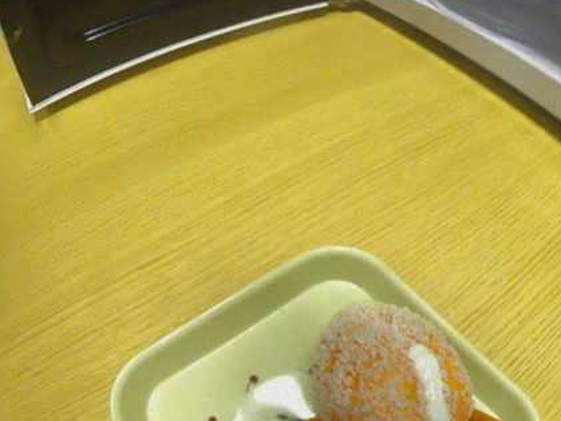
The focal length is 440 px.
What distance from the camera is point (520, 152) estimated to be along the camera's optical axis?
0.25m

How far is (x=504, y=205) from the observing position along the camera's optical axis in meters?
0.22

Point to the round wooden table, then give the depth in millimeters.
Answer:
(181,189), 251 millimeters

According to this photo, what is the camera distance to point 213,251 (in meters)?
0.22

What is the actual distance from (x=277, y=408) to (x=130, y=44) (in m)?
0.32

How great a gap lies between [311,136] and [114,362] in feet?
0.62

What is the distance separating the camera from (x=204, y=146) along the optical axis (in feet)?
0.90

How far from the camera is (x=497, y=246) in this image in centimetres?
20.5

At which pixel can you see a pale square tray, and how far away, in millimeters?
(181,377), 181 millimeters

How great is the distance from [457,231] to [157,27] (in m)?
0.30

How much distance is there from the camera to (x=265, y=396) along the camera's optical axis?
0.16 meters

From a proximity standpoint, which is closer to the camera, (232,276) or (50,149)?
(232,276)

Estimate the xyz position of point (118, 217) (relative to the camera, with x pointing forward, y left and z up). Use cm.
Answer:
(24.2, 9.7, -0.3)

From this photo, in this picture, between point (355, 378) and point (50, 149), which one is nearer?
point (355, 378)

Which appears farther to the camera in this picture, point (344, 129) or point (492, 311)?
point (344, 129)

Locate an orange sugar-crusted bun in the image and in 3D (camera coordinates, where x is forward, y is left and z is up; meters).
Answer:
(392, 417), at (0.102, -0.028, -0.065)

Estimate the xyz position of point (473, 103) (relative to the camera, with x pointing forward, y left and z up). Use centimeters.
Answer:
(28.9, -14.0, 9.4)

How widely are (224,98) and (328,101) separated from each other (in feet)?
0.25

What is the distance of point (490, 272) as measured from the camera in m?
0.20

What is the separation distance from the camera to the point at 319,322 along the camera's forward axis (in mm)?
191
